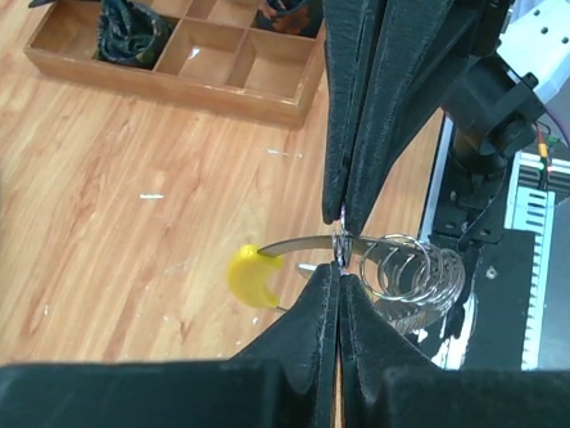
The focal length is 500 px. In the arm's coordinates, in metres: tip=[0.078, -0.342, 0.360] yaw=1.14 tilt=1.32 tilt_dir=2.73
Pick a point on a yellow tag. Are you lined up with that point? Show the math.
Yellow tag: pixel (250, 270)
Going straight down, the gripper lands at: (366, 401)
Gap right in the image ≈ -0.037 m
Gap up in the image ≈ 0.015 m
Image right, in the arm's axes = (cos(yaw), sin(yaw)) = (cos(1.14), sin(1.14)) = (0.418, 0.909)
Image up, in the arm's axes = (-sin(yaw), cos(yaw)) = (-0.909, 0.418)
Move = gap right · image right + gap up · image up = -0.037 · (0.418, 0.909) + 0.015 · (-0.909, 0.418) = (-0.029, -0.027) m
Goal = tip + move = (0.078, -0.342) + (-0.029, -0.027) = (0.049, -0.369) m
Distance to move = √((-0.029)² + (-0.027)²) = 0.040 m
Lined up (within 0.02 m)? 0.040 ≥ 0.02, so no
